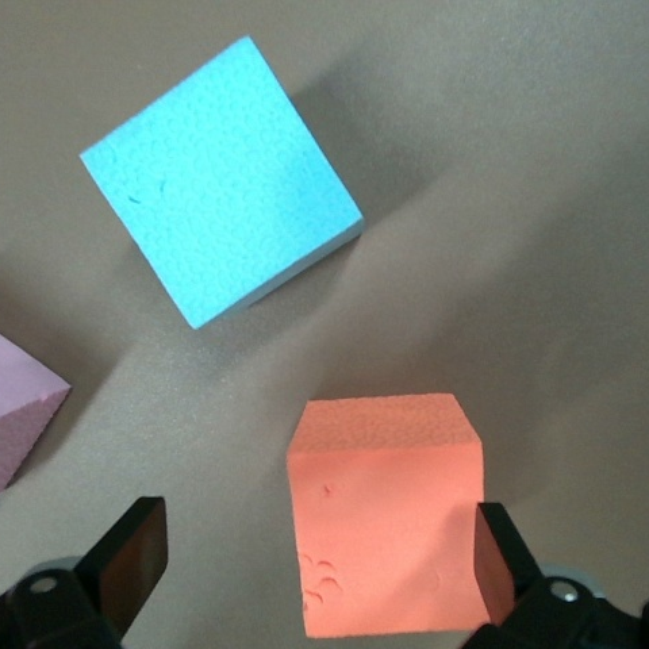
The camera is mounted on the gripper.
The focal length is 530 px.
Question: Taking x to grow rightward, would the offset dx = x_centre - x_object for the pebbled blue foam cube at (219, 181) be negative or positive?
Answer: positive

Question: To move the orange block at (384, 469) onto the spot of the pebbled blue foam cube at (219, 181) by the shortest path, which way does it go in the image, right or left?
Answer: left

